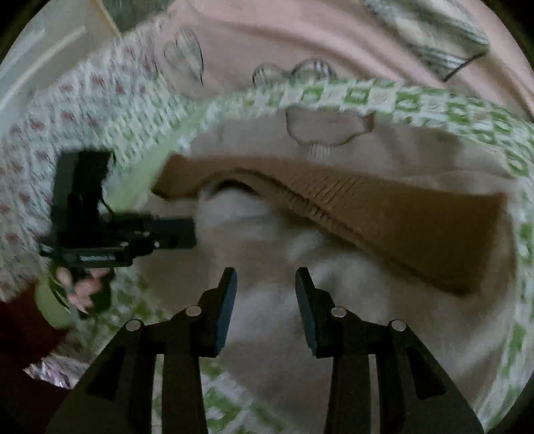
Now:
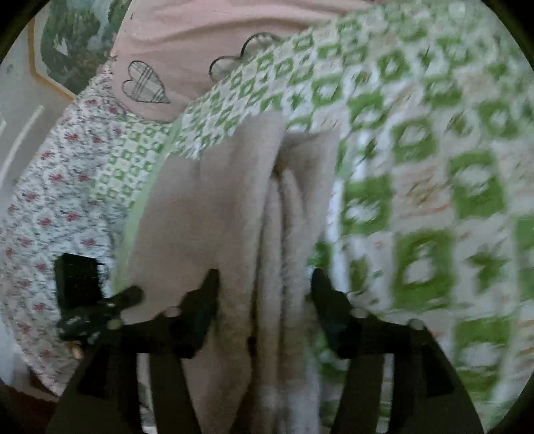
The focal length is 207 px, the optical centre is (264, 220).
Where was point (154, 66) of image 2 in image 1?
[201, 42]
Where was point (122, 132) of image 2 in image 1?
[146, 91]
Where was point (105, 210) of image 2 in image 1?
hidden
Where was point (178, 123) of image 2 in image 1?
[202, 109]
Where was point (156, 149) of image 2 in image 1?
[172, 124]
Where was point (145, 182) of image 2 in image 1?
[149, 152]
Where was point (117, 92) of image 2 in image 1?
[157, 50]
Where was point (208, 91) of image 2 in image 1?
[244, 92]
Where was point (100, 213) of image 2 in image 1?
hidden
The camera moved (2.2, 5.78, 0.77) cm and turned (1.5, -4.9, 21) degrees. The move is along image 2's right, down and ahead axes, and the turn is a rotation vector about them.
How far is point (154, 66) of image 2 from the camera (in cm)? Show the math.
In image 1: (201, 42)
Lens distortion: too large to triangulate
Depth ≈ 37.5 cm
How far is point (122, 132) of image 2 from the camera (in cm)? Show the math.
In image 1: (146, 91)
Lens distortion: too large to triangulate
Depth ≈ 58.3 cm
